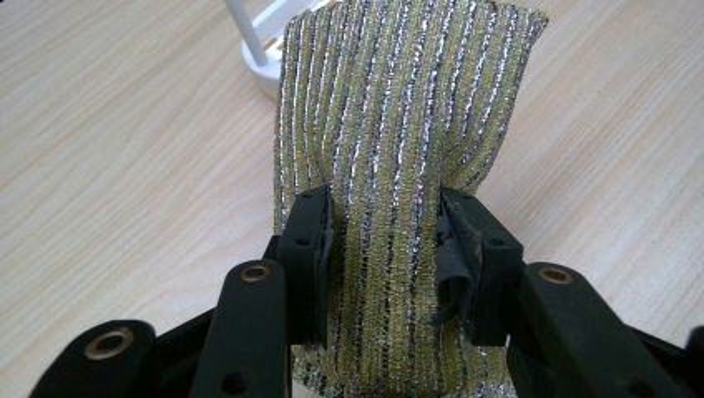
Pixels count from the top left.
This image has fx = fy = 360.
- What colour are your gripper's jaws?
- Black
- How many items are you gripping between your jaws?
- You are gripping one item.
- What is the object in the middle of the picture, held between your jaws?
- It looks like a glittery, striped scouring sponge or cloth.
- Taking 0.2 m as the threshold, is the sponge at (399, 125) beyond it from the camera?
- no
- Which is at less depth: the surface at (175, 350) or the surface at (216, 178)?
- the surface at (175, 350)
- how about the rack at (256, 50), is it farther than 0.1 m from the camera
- yes
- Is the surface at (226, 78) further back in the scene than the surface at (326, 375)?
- yes
